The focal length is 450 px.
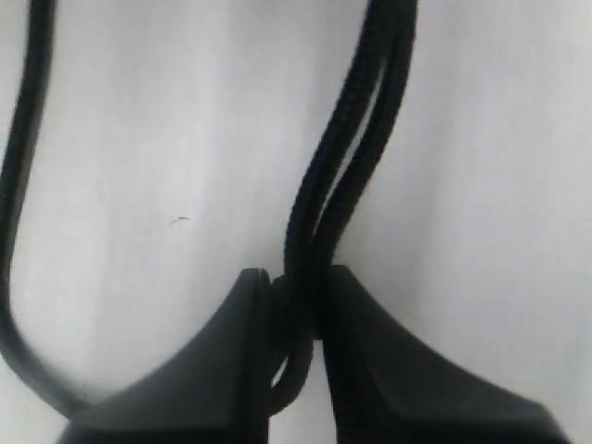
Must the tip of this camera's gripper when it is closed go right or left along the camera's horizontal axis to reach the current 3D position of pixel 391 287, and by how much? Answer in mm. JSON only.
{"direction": "right", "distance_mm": 32}

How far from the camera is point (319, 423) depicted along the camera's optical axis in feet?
0.528

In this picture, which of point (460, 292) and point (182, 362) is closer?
point (182, 362)

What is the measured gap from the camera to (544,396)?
6.12 inches

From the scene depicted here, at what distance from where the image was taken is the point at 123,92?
16.3cm

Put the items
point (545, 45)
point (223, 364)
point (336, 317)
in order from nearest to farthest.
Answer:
point (223, 364) → point (336, 317) → point (545, 45)

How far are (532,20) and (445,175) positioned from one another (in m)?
0.057

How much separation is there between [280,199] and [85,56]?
0.282 ft

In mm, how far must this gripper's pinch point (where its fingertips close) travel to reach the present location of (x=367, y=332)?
40

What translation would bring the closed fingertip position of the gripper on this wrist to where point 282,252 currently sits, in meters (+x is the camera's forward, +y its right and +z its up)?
(0.040, -0.006, 0.014)

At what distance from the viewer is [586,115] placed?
0.152m

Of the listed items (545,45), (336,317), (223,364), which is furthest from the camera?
(545,45)

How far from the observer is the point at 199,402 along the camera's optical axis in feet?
0.193

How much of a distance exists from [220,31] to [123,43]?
3.5 centimetres

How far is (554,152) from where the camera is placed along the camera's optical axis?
153 millimetres

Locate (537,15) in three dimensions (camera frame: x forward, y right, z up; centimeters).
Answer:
(15.1, 8.0, 6.1)

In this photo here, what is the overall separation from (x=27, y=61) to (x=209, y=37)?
6.6 cm

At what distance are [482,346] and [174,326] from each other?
10.7 cm

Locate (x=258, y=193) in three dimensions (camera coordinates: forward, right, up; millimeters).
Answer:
(160, -13, 3)

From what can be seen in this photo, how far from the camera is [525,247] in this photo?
0.508 feet

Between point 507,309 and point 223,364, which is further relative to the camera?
point 507,309

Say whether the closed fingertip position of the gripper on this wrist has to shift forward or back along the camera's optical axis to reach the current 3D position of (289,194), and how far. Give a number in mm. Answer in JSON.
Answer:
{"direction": "forward", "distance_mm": 40}

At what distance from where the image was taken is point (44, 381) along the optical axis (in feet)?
0.545

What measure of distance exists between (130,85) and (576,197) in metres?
0.157

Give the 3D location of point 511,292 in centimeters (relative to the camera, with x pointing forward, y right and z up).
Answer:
(15.6, 7.3, -3.1)

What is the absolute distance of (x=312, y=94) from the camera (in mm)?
158

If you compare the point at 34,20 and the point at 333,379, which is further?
the point at 34,20
